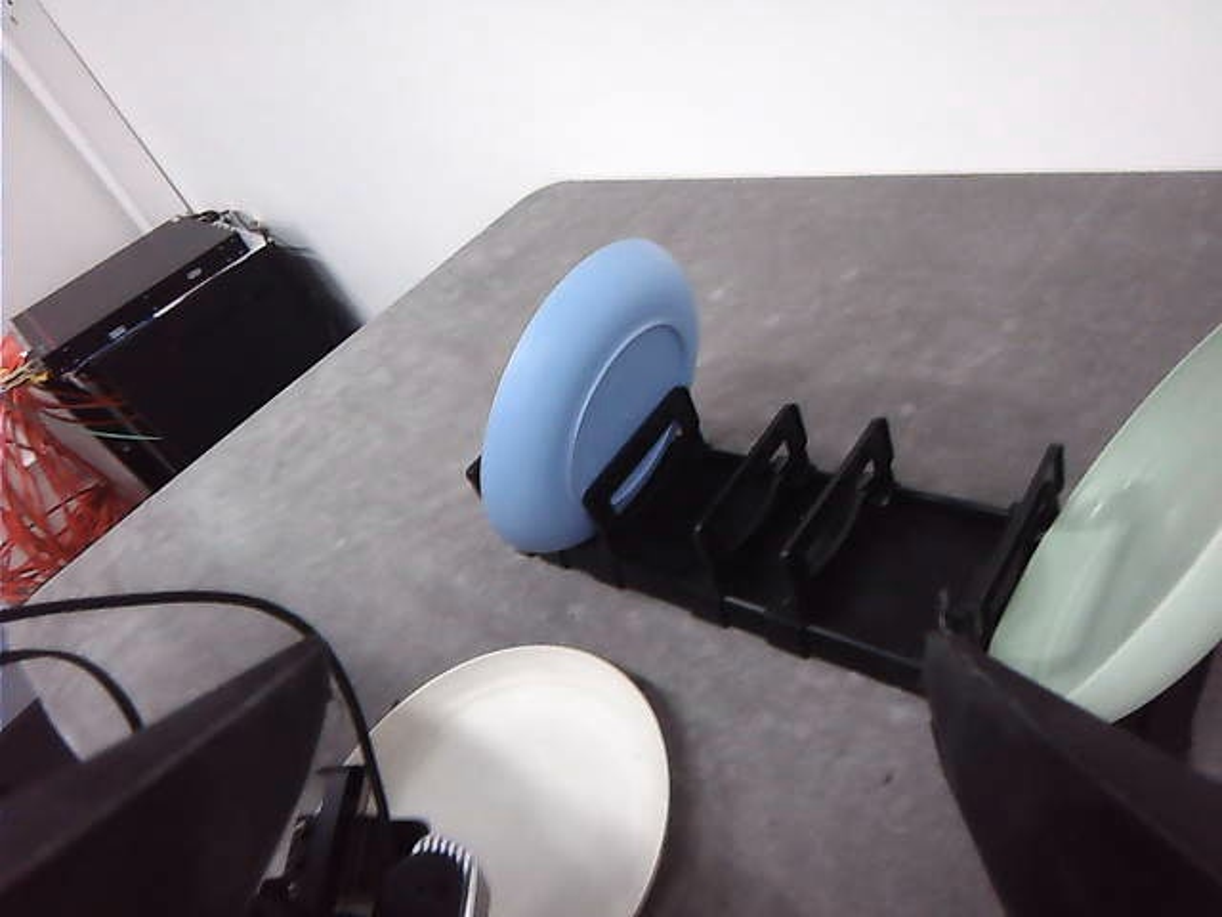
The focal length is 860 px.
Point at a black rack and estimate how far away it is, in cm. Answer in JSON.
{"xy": [837, 564], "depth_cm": 47.9}
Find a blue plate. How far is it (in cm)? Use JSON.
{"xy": [604, 348], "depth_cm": 45.0}
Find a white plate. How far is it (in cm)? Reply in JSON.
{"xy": [527, 753], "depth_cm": 47.0}
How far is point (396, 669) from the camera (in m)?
0.561
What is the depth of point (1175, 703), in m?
0.342
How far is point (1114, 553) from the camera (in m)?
0.396
